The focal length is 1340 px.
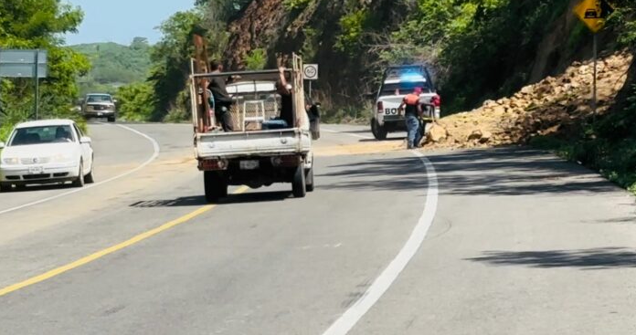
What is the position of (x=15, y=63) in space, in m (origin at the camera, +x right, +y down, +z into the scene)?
(-8.32, -2.86, 36.72)

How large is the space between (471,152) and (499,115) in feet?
22.1

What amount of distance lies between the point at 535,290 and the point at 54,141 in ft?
67.7

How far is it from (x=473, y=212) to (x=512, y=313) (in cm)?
811

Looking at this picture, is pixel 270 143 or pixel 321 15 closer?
pixel 270 143

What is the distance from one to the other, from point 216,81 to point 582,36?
24134 mm

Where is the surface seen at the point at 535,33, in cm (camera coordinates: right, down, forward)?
(836, -517, 5155)

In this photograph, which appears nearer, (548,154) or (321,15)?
(548,154)

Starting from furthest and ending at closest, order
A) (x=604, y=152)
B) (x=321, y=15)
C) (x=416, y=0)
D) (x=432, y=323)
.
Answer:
(x=321, y=15) > (x=416, y=0) > (x=604, y=152) > (x=432, y=323)

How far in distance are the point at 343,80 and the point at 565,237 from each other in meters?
58.1

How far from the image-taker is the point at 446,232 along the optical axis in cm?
1597

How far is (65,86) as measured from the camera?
200ft

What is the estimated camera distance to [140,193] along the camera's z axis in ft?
86.8

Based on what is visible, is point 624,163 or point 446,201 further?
point 624,163

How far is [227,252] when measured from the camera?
14990 mm

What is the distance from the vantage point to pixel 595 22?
3019 centimetres

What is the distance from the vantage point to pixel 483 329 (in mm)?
9592

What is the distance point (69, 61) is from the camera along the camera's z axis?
61797mm

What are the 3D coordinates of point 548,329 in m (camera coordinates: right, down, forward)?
(1.64, 1.15, 9.51)

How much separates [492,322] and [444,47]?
1923 inches

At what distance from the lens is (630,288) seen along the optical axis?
36.5ft

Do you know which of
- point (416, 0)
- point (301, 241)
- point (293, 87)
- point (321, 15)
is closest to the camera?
point (301, 241)

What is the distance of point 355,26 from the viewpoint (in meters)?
70.6
